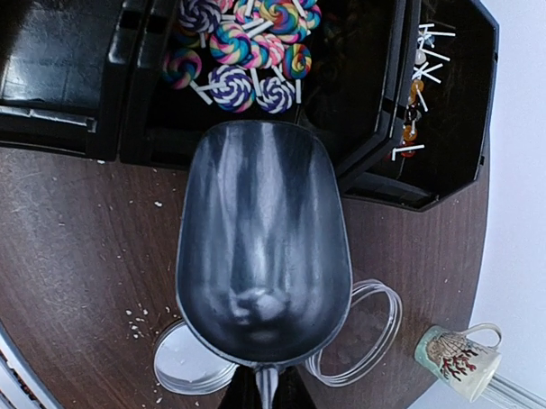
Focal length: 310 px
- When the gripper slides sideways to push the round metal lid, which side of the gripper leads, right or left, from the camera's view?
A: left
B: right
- A
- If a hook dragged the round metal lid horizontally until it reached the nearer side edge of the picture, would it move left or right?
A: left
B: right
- A
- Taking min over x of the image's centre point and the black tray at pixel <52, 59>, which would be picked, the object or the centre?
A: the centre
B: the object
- B
